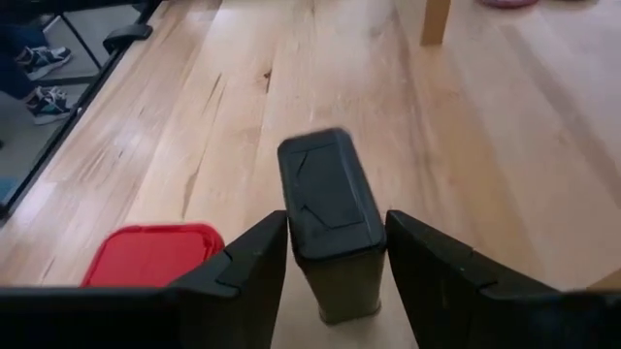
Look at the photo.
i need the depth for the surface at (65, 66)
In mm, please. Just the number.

1727

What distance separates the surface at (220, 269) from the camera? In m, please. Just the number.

0.064

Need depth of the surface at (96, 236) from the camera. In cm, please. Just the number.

20.9

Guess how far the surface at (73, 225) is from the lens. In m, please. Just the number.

0.217

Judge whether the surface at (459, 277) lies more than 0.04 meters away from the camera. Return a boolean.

True

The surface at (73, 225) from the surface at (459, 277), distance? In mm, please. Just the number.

249

